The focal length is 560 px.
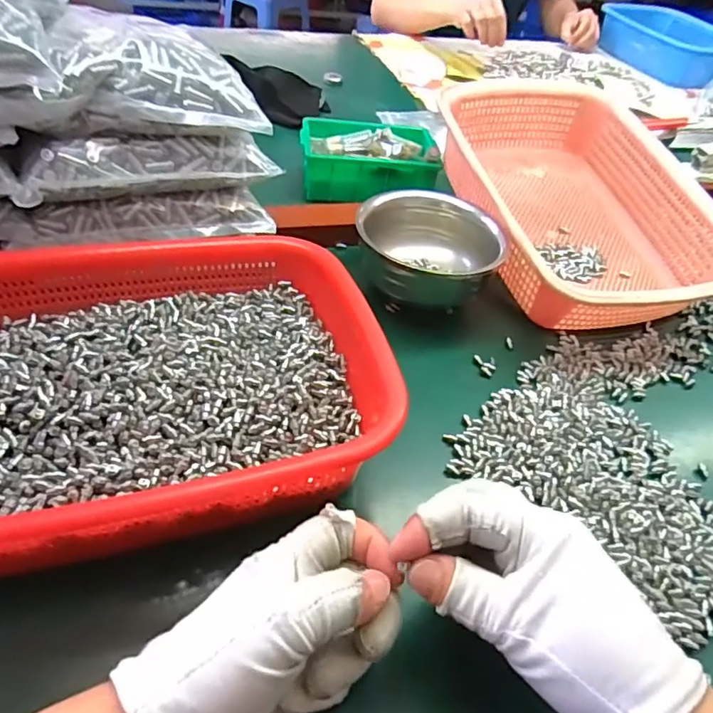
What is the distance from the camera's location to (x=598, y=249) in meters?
0.56

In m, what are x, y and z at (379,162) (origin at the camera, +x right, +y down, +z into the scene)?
(0.024, -0.200, 0.573)

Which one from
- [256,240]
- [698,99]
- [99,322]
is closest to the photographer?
[99,322]

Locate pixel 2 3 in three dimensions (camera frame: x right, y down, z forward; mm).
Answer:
(-202, -201, 316)

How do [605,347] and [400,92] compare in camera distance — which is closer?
[605,347]

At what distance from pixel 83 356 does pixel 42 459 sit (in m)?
0.07

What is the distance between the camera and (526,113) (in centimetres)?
59.9

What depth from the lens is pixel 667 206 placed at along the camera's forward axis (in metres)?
0.55

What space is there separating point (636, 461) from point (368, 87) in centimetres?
70.4

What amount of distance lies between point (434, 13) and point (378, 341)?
86.2 centimetres

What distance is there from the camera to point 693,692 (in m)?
0.20

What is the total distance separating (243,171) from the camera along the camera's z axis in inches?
16.84

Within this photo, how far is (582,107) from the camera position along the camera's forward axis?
599mm

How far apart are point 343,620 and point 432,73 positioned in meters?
0.91

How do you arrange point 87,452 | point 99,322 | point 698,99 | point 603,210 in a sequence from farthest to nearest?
1. point 698,99
2. point 603,210
3. point 99,322
4. point 87,452

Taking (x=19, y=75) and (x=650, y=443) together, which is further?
(x=650, y=443)

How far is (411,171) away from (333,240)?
0.12 metres

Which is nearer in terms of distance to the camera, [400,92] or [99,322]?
[99,322]

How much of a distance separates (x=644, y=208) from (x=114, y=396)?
0.53 m

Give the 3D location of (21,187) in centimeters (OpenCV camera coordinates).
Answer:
(-22.2, -11.2, 36.8)

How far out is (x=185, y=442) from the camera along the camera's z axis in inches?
11.76

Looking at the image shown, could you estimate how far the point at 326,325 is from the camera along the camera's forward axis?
1.299ft

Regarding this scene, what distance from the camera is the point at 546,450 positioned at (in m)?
0.37
